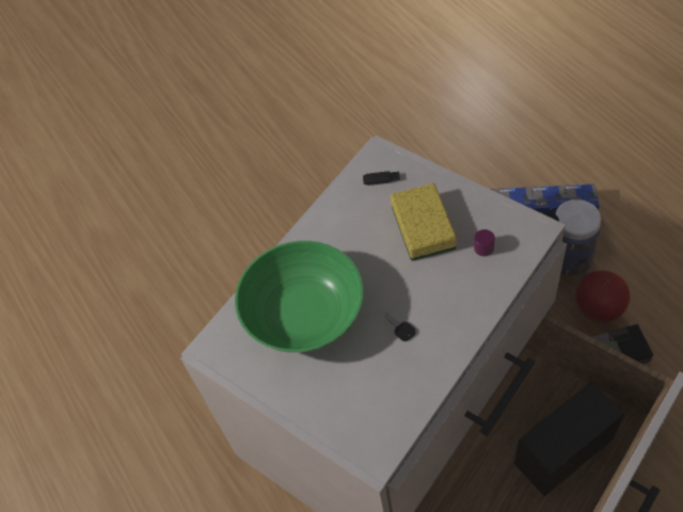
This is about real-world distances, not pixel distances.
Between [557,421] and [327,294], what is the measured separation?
365mm

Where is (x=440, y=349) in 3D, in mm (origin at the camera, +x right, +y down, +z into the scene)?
(112, 106, 969)

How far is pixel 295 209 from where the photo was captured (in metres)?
1.498

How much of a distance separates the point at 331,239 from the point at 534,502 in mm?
461

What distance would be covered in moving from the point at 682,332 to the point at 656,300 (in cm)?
6.4

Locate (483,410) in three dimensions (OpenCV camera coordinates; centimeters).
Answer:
(20.8, 22.5, 124.3)

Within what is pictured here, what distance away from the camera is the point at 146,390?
1331 millimetres

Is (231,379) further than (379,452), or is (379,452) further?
(231,379)

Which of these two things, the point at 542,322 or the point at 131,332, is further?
the point at 131,332

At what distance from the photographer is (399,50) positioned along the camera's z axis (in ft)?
5.543

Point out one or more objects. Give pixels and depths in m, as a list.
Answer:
- cylinder [483, 242]: 1.014 m
- USB stick [380, 177]: 1.103 m
- key [401, 329]: 0.984 m
- jar [578, 235]: 1.272 m

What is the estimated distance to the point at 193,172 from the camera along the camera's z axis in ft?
5.148

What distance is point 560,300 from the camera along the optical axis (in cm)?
134.4

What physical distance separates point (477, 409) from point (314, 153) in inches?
26.42

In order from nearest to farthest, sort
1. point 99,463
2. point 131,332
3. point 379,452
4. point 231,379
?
point 379,452 < point 231,379 < point 99,463 < point 131,332

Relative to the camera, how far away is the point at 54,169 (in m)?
1.609

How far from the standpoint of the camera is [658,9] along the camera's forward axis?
66.14 inches

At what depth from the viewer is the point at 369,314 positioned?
100.3 centimetres
